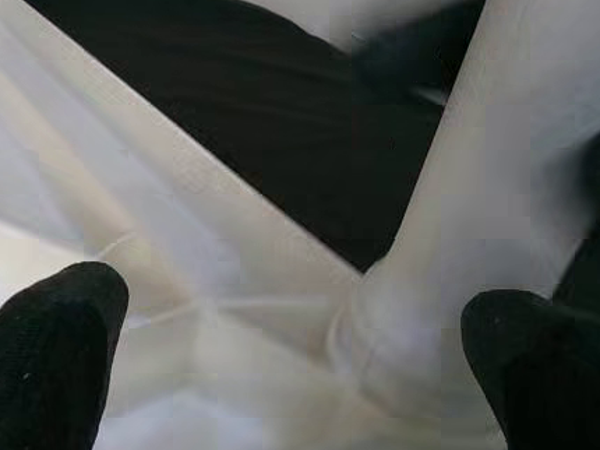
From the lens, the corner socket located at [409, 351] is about 11.9 cm away.
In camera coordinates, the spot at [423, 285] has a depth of 11.5 cm.
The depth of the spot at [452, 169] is 10.8 cm.
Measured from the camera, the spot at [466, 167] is 10.6 cm away.
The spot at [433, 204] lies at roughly 11.3 cm from the camera.
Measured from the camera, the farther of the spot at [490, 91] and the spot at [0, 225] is the spot at [0, 225].
